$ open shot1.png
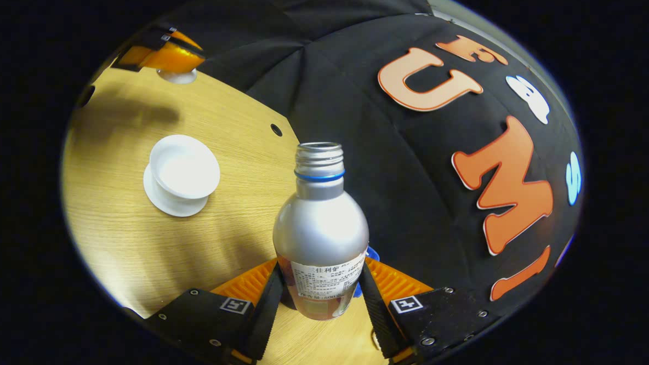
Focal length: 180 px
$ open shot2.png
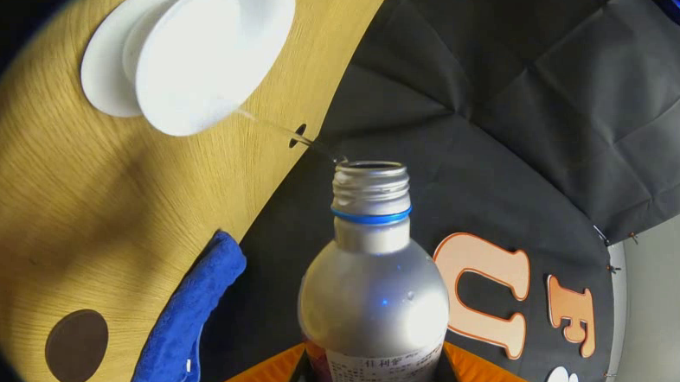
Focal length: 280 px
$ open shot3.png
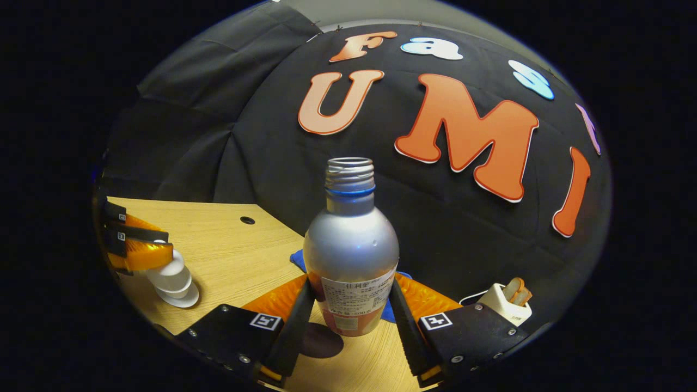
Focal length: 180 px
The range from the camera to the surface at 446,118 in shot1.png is 38.4 centimetres.
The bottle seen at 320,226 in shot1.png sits 8.7 centimetres from the camera.
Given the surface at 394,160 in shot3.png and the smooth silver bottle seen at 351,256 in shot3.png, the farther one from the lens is the surface at 394,160 in shot3.png.
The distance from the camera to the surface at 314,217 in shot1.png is 8.9 centimetres.
